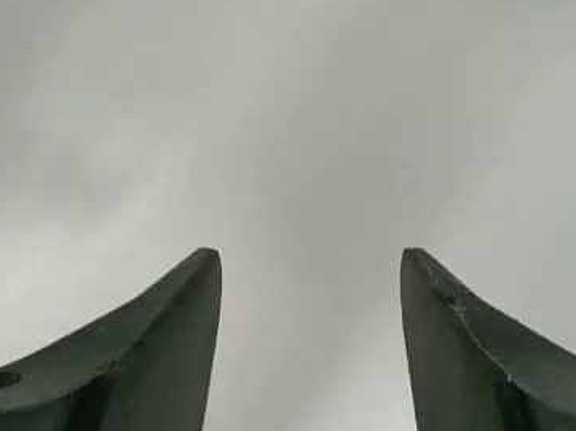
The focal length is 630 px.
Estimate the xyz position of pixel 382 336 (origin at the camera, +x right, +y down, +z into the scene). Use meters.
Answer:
(0.064, 0.081, 0.428)

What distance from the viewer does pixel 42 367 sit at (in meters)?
0.08

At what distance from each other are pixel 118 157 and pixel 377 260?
0.20 metres

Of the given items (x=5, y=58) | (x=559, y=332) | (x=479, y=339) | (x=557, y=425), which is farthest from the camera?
(x=5, y=58)

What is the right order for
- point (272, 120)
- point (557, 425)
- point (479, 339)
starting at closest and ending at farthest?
point (557, 425) < point (479, 339) < point (272, 120)

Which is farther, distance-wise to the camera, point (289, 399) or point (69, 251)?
point (69, 251)

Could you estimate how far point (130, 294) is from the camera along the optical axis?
0.45 m

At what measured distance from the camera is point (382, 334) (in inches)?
16.84

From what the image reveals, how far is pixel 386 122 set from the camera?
447mm

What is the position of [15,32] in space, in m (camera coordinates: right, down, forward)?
(-0.215, -0.145, 0.496)

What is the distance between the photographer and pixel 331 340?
0.43 metres

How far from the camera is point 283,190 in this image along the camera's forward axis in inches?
17.72

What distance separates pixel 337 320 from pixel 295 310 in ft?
0.10

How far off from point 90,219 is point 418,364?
1.250ft

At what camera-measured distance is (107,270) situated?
0.46m

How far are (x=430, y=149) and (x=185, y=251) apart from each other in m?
0.19

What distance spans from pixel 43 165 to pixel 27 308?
105 mm

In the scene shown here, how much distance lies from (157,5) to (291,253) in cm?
22.0

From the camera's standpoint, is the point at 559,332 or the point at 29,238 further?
the point at 29,238

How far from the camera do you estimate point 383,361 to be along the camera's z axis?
0.42 metres

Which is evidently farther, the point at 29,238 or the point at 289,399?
the point at 29,238

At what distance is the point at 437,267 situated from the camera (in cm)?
12.6

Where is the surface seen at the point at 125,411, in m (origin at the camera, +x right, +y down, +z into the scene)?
(-0.019, 0.023, 0.077)
